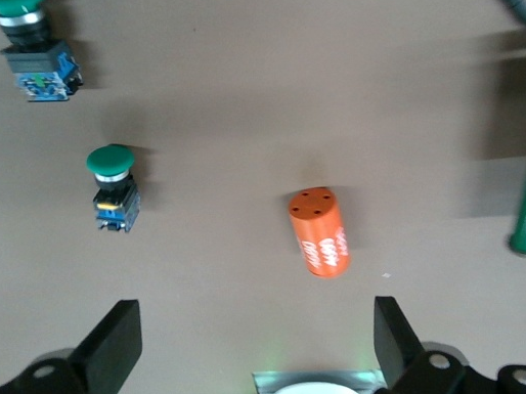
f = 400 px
> From the camera, which is not to the right of the other, the green-capped button at 13,1 or the green button at 112,160?
The green-capped button
> Which side of the green-capped button at 13,1 needs a block so the orange cylinder at 314,211 can't slide sideways into it, right or left, from the camera's view?
Right
> Nudge the orange cylinder at 314,211 a little rightward in the picture: are the green button at 112,160 and the orange cylinder at 314,211 then further apart or closer together?
Further apart
> Trimming the image from the top edge downward, which of the orange cylinder at 314,211 or the green-capped button at 13,1 stays visible longer?
The orange cylinder
> If you scatter-plot the objects' pixel coordinates on matplotlib's default y-up axes without inverting them, which of the orange cylinder at 314,211 or the green-capped button at 13,1 is plotted higher?
The orange cylinder
